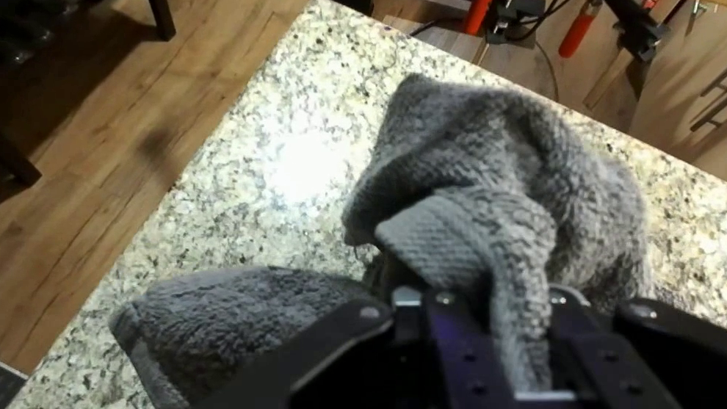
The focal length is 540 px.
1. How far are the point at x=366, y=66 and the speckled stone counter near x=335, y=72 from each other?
0.03 m
